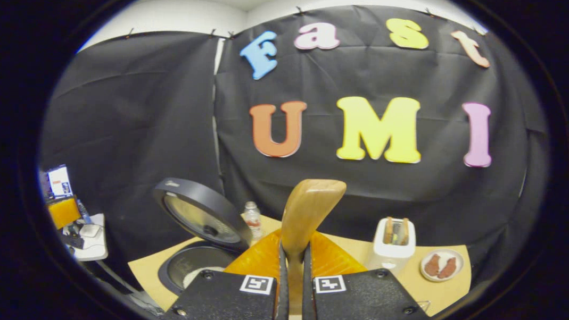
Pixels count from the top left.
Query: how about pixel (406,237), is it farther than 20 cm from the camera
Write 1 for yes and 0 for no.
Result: 1
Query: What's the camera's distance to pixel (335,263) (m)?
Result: Roughly 0.081 m from the viewpoint.
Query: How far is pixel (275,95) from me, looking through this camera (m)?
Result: Maybe 0.833 m.
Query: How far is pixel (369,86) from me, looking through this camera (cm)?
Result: I'd estimate 62.2 cm.
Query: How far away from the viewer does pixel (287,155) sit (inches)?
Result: Roughly 32.9 in.
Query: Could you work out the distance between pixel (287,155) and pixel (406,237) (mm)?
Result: roughly 651 mm
